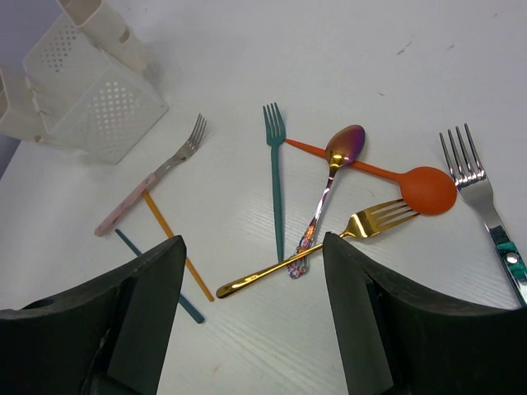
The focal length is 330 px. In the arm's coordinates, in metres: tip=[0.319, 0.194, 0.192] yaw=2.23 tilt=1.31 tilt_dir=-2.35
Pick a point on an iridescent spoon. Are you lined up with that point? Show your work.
Iridescent spoon: at (344, 147)
Going straight down, the gripper lands at: (343, 289)
Gap right in the image ≈ 0.020 m
Gap up in the image ≈ 0.127 m
Image right, in the arm's axes = (cos(yaw), sin(yaw)) = (cos(2.23), sin(2.23)) = (-0.612, 0.790)
Image up, in the arm's axes = (-sin(yaw), cos(yaw)) = (-0.790, -0.612)
Move = gap right × image right + gap up × image up = 0.020 × (-0.612, 0.790) + 0.127 × (-0.790, -0.612) = (-0.113, -0.062) m
Goal = tip + move = (0.319, 0.194) + (-0.113, -0.062) = (0.206, 0.132) m
Length of the move = √((-0.113)² + (-0.062)²) = 0.129 m
Lined up (within 0.02 m)? 0.129 ≥ 0.02, so no
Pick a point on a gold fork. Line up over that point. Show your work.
Gold fork: at (368, 222)
Going straight down, the gripper lands at: (343, 289)
Gap right in the image ≈ 0.031 m
Gap up in the image ≈ 0.052 m
Image right, in the arm's axes = (cos(yaw), sin(yaw)) = (cos(2.23), sin(2.23)) = (-0.612, 0.790)
Image up, in the arm's axes = (-sin(yaw), cos(yaw)) = (-0.790, -0.612)
Move = gap right × image right + gap up × image up = 0.031 × (-0.612, 0.790) + 0.052 × (-0.790, -0.612) = (-0.060, -0.007) m
Goal = tip + move = (0.319, 0.194) + (-0.060, -0.007) = (0.259, 0.187) m
Length of the move = √((-0.060)² + (-0.007)²) = 0.060 m
Lined up already (within 0.02 m)? 0.060 ≥ 0.02, so no
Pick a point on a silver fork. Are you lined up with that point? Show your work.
Silver fork: at (469, 176)
Going straight down, the gripper lands at: (343, 289)
Gap right in the image ≈ 0.115 m
Gap up in the image ≈ 0.082 m
Image right, in the arm's axes = (cos(yaw), sin(yaw)) = (cos(2.23), sin(2.23)) = (-0.612, 0.790)
Image up, in the arm's axes = (-sin(yaw), cos(yaw)) = (-0.790, -0.612)
Move = gap right × image right + gap up × image up = 0.115 × (-0.612, 0.790) + 0.082 × (-0.790, -0.612) = (-0.135, 0.041) m
Goal = tip + move = (0.319, 0.194) + (-0.135, 0.041) = (0.184, 0.235) m
Length of the move = √((-0.135)² + 0.041²) = 0.141 m
Lined up (within 0.02 m)? 0.141 ≥ 0.02, so no
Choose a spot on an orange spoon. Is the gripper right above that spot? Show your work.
Orange spoon: at (429, 191)
Going straight down, the gripper lands at: (343, 289)
Gap right in the image ≈ 0.083 m
Gap up in the image ≈ 0.073 m
Image right, in the arm's axes = (cos(yaw), sin(yaw)) = (cos(2.23), sin(2.23)) = (-0.612, 0.790)
Image up, in the arm's axes = (-sin(yaw), cos(yaw)) = (-0.790, -0.612)
Move = gap right × image right + gap up × image up = 0.083 × (-0.612, 0.790) + 0.073 × (-0.790, -0.612) = (-0.108, 0.021) m
Goal = tip + move = (0.319, 0.194) + (-0.108, 0.021) = (0.211, 0.215) m
Length of the move = √((-0.108)² + 0.021²) = 0.110 m
Lined up (within 0.02 m)? 0.110 ≥ 0.02, so no
